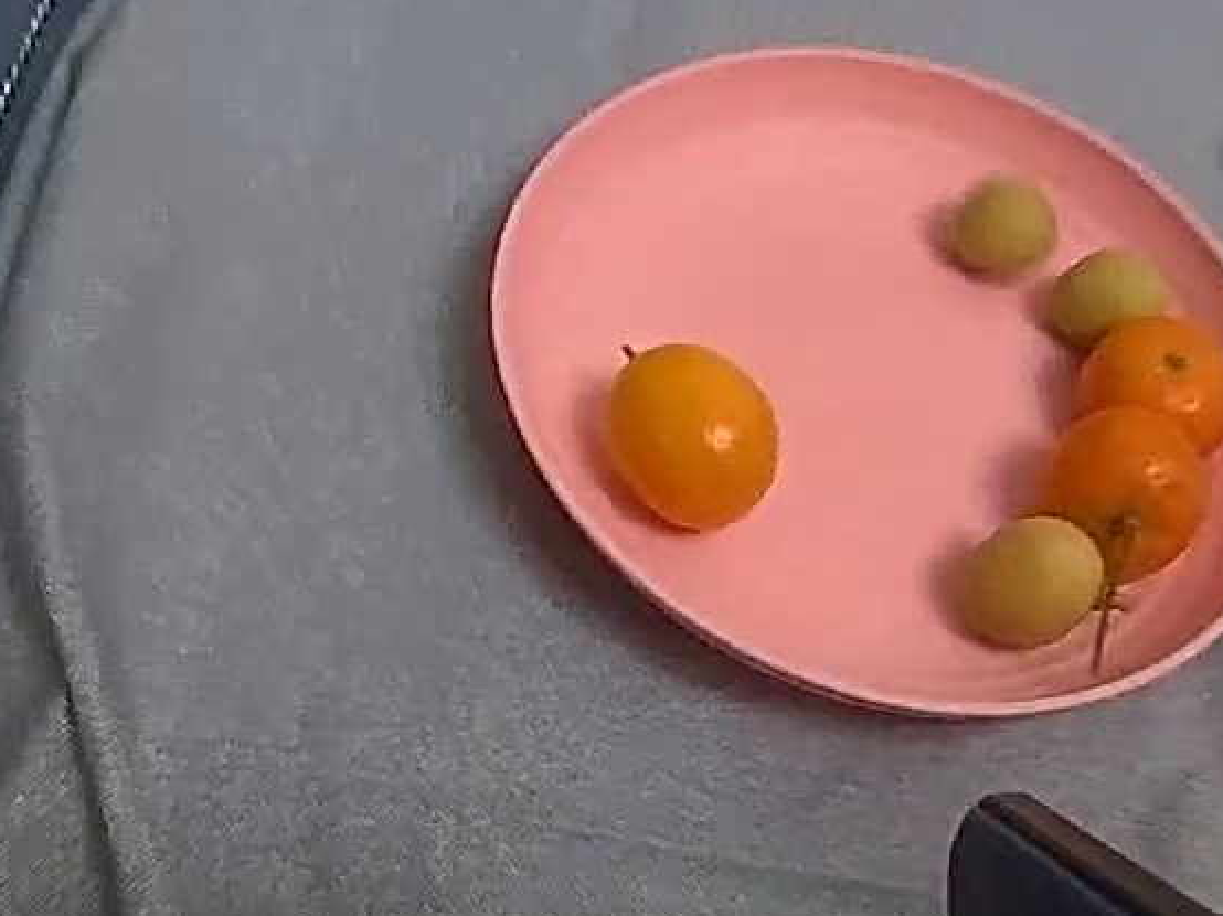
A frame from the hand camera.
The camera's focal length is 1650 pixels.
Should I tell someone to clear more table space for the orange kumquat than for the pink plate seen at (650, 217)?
No

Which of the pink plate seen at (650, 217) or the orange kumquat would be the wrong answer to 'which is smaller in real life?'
The pink plate

